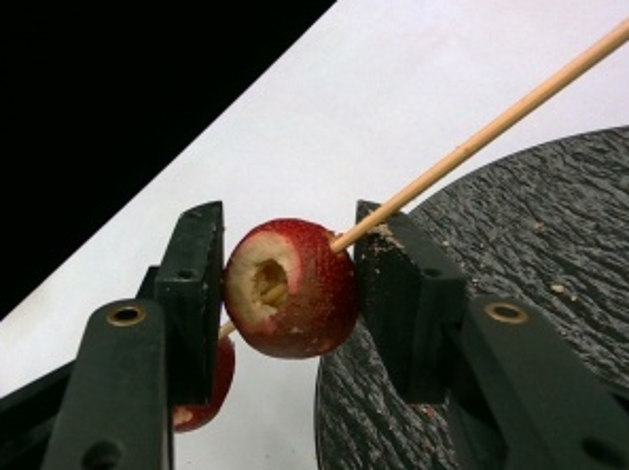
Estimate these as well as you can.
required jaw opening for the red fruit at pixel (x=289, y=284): 1.0 inches.
